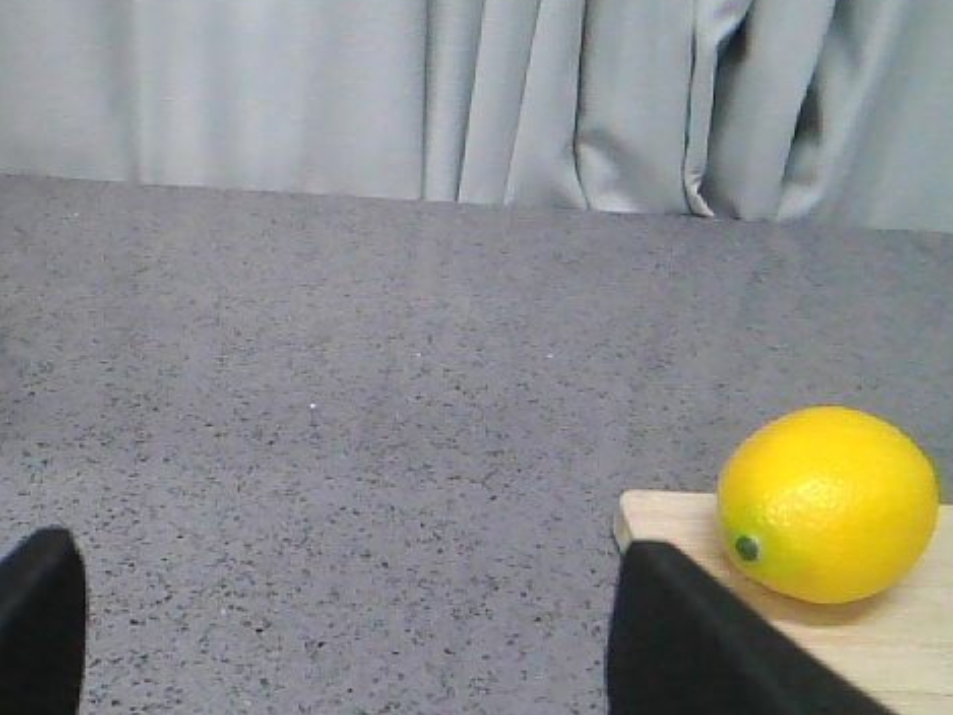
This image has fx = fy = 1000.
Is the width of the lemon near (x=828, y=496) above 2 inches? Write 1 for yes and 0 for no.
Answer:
1
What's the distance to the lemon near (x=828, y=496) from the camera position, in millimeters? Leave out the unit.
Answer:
337
